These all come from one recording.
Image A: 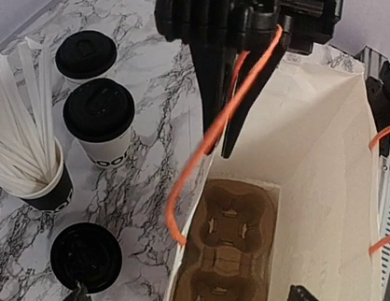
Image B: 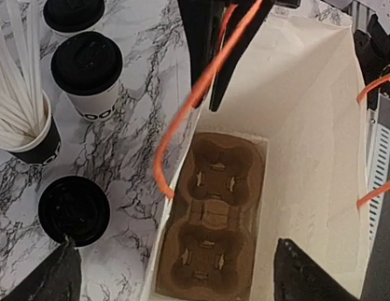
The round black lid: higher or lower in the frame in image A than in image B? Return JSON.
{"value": "lower"}
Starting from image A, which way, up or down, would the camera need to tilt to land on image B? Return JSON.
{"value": "down"}
